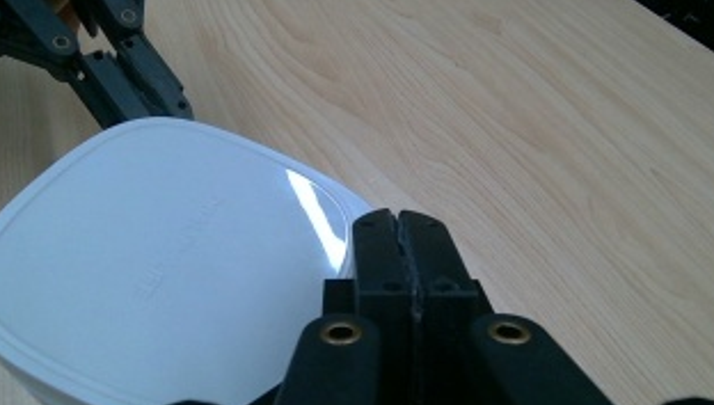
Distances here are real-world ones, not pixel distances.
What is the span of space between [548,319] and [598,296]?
3.5 cm

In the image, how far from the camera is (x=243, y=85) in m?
0.348

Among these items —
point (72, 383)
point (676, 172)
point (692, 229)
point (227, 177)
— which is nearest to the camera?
point (72, 383)

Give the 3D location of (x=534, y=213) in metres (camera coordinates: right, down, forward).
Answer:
(0.105, 0.007, 0.295)

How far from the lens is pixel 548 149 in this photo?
33.5 cm

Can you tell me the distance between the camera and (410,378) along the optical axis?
0.081 meters

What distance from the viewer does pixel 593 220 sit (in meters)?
0.296

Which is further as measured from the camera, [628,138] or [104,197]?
[628,138]

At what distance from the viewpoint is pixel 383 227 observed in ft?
0.353

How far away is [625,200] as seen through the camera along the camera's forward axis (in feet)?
1.019

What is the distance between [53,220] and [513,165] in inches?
10.83

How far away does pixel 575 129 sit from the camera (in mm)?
354

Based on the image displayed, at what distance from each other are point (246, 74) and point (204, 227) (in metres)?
0.266

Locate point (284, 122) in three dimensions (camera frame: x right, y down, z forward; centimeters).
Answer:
(-4.7, -5.2, 32.7)

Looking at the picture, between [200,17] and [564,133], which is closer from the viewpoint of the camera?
[564,133]

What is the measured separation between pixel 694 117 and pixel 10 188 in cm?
46.2

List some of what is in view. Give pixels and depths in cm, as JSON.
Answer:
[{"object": "white rounded-square lid", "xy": [154, 275], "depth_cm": 9.9}]

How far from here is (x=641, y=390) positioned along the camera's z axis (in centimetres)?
22.7
